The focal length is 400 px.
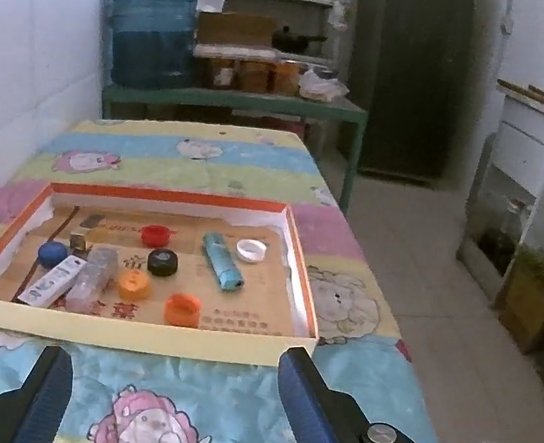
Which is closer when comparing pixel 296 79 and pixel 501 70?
pixel 296 79

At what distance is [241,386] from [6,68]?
56.4cm

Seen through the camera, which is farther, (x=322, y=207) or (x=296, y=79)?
(x=296, y=79)

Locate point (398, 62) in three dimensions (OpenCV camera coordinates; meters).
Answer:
(0.724, -0.858, 2.029)

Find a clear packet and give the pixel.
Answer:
[91, 283]

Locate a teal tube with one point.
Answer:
(222,261)

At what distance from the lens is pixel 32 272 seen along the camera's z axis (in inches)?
13.33

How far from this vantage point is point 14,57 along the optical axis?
20.17 inches

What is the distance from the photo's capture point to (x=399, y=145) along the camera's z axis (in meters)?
2.270

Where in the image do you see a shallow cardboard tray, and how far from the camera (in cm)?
(134, 327), 27.4 cm

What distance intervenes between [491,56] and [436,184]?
2.897 feet

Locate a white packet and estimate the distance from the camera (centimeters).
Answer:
(54, 283), 31.7 centimeters

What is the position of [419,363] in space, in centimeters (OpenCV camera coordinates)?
(44.5, 39.2, 107.4)

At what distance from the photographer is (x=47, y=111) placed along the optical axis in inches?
26.79

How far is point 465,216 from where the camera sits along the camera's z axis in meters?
2.068

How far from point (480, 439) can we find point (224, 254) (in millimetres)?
914

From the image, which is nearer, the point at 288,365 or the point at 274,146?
the point at 288,365

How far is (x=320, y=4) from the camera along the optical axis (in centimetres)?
206.2

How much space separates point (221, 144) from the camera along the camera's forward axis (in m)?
0.759

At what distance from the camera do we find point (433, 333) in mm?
1196

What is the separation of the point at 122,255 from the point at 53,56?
0.543 m
